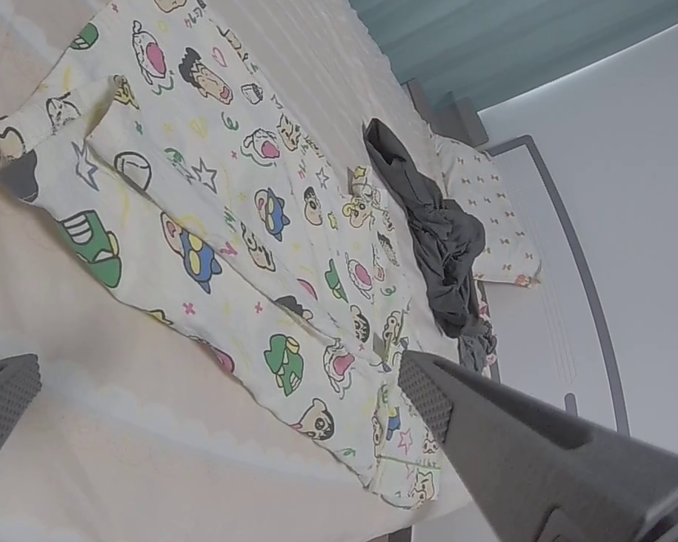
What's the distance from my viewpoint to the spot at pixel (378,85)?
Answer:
About 1021 millimetres.
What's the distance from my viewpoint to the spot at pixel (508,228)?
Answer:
About 1641 millimetres.
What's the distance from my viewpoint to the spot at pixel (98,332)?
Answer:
About 166 millimetres.
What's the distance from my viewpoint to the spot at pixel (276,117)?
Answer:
About 394 millimetres.
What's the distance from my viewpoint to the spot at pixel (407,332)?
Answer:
About 554 millimetres.
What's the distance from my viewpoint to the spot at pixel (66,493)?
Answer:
About 140 millimetres.
